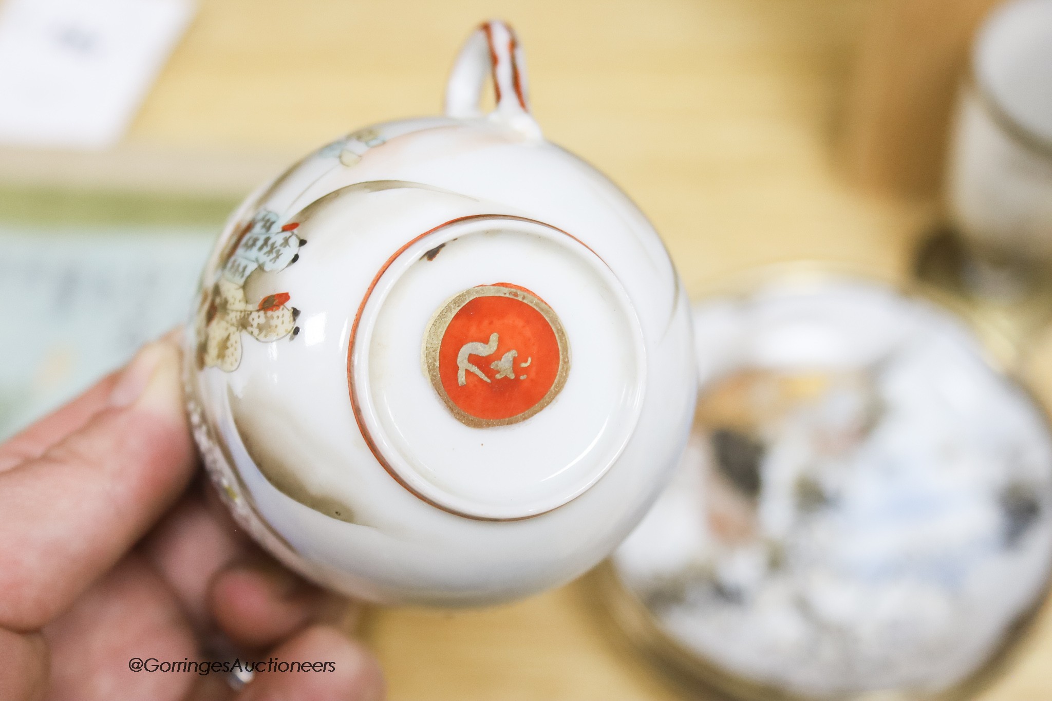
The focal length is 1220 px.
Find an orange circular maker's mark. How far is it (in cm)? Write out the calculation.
Pixel: (495, 354)
Endpoints: (424, 353), (569, 356)
Size in pixels = √((569 − 424)² + (356 − 353)²) = 145 px
Actual size ≈ 2.0 cm
Distance from the camera = focal length × actual size / size in pixels = 1220 × 2.0 / 145 = 16.8 cm
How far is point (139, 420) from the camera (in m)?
0.212
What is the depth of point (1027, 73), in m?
0.279
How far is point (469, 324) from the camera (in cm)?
16.8
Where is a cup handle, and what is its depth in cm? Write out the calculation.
Pixel: (503, 73)
Endpoints: (476, 30), (525, 134)
Size in pixels = √((525 − 476)² + (134 − 30)²) = 115 px
Actual size ≈ 1.9 cm
Distance from the camera = focal length × actual size / size in pixels = 1220 × 1.9 / 115 = 20.2 cm
